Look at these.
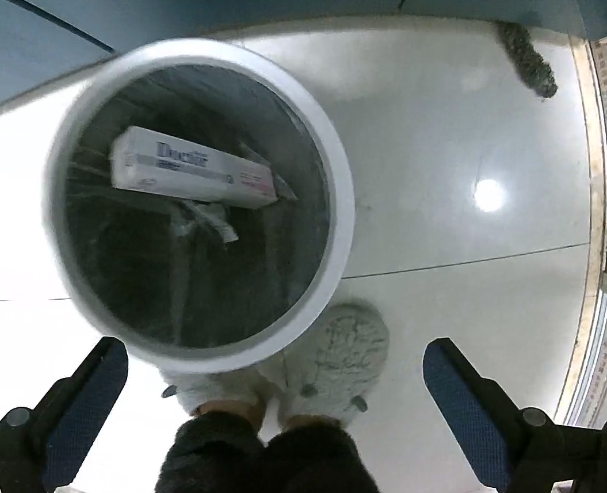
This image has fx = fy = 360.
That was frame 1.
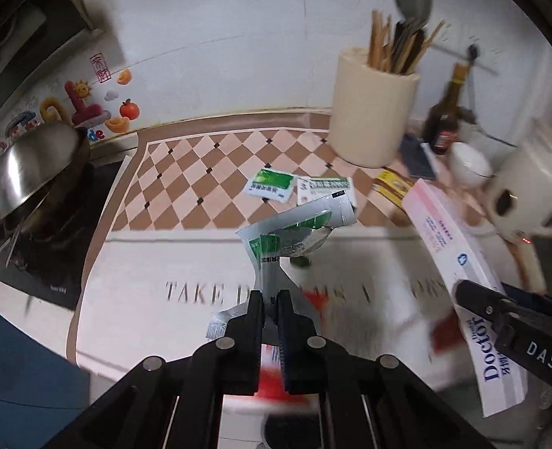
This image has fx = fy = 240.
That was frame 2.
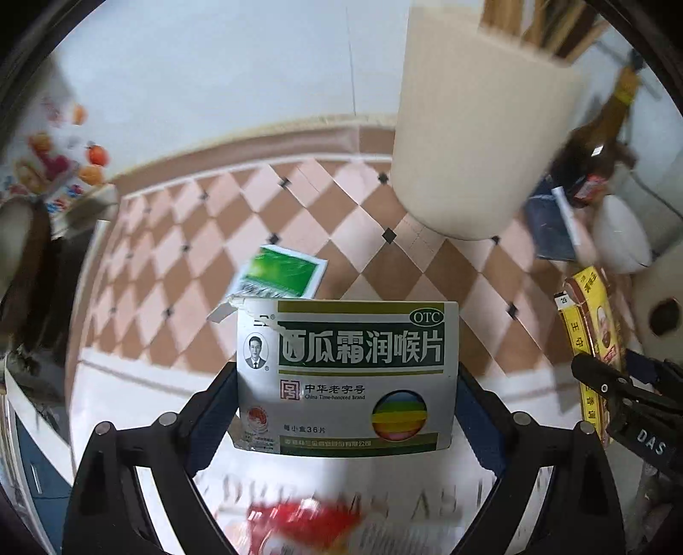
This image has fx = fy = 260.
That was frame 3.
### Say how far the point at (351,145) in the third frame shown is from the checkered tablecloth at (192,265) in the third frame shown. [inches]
About 11.0in

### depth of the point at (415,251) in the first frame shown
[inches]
About 12.3in

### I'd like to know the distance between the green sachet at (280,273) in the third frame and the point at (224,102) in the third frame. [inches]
About 10.9in

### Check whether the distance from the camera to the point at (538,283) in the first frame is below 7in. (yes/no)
No

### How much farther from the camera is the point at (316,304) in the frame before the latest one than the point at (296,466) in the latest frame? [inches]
3.9in

